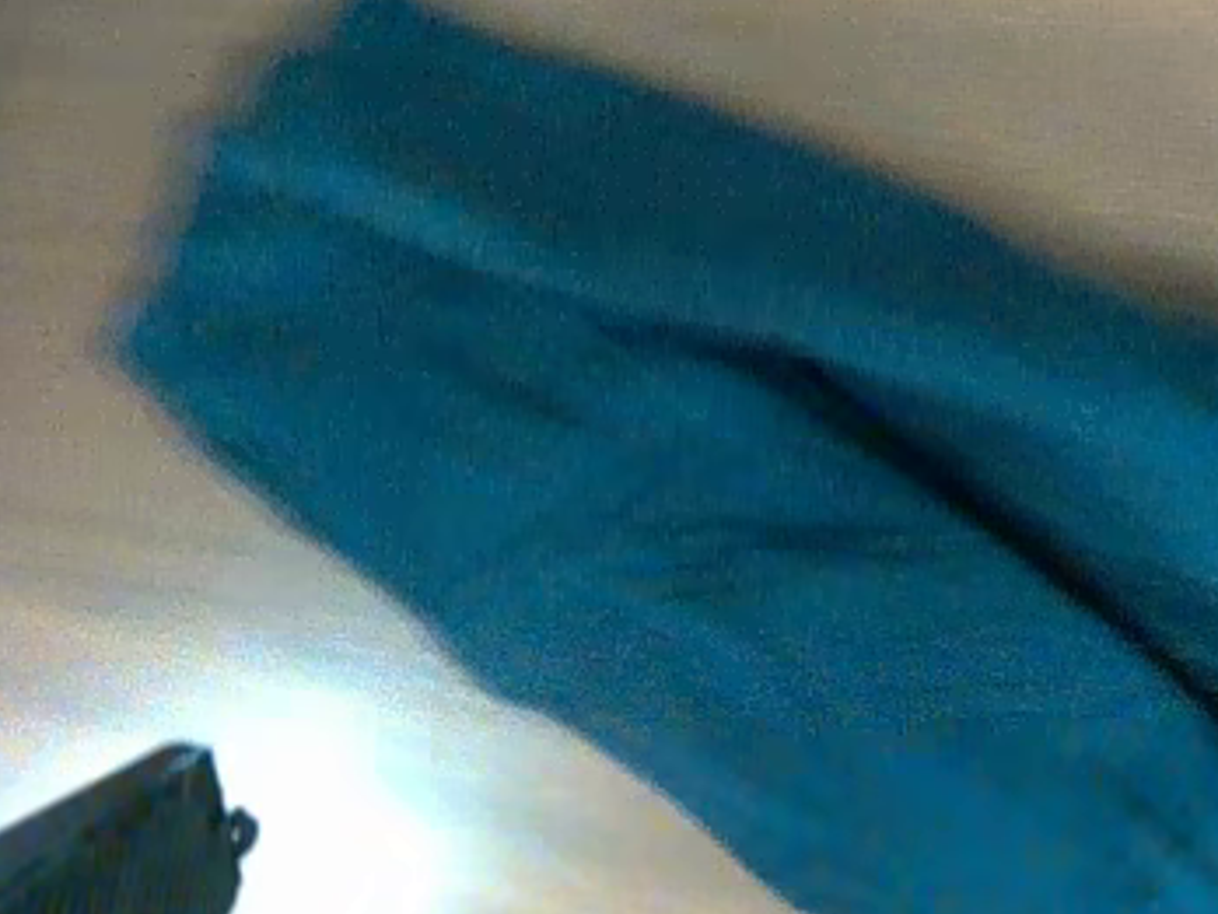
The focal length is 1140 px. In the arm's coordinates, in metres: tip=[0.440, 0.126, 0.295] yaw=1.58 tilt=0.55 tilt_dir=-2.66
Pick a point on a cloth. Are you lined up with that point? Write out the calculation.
Cloth: at (943, 548)
Going straight down, the gripper lands at: (995, 549)
Gap right in the picture: about -0.016 m
Gap up in the picture: about -0.001 m
Picture right, in the arm's axes = (cos(yaw), sin(yaw)) = (cos(1.58), sin(1.58)) = (-0.009, 1.000)
Picture up, in the arm's axes = (-sin(yaw), cos(yaw)) = (-1.000, -0.009)
Move = gap right * picture right + gap up * picture up = -0.016 * (-0.009, 1.000) + (-0.001) * (-1.000, -0.009) = (0.001, -0.016) m
Goal = tip + move = (0.440, 0.126) + (0.001, -0.016) = (0.441, 0.110) m
Distance to move = sqrt(0.001^2 + (-0.016)^2) = 0.016 m
Lined up (within 0.02 m)? 0.016 < 0.02, so yes
